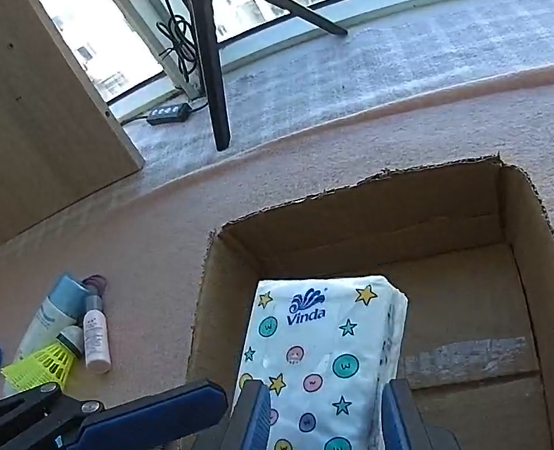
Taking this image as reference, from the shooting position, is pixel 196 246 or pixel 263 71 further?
pixel 263 71

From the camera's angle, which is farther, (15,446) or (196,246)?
(196,246)

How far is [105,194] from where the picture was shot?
45.8 cm

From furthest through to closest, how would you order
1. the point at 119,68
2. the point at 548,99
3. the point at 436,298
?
the point at 119,68, the point at 548,99, the point at 436,298

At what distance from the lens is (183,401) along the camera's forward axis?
0.130m

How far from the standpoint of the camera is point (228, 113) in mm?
432

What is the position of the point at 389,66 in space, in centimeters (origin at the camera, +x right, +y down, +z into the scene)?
(9.7, -14.5, 36.7)

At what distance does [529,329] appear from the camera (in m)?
0.180

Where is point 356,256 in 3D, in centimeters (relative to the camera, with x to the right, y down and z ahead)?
(4.4, 1.7, 23.9)

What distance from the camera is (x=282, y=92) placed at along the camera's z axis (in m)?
0.414

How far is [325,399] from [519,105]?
26.3cm

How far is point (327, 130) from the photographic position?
1.114 ft

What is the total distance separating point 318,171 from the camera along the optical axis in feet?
1.033

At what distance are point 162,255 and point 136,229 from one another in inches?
2.30

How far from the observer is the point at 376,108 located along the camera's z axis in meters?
0.325

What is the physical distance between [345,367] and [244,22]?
0.466m

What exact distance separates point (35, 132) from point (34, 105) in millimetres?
33

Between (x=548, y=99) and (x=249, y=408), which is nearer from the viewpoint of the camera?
(x=249, y=408)

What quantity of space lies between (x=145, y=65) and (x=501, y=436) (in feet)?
1.777

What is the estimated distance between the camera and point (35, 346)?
1.055ft

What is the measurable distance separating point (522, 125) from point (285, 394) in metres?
0.247

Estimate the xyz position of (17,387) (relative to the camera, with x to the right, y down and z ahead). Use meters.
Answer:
(-0.201, 0.114, 0.271)

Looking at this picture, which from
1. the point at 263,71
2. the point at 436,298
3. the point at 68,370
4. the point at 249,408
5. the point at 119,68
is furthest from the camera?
the point at 119,68
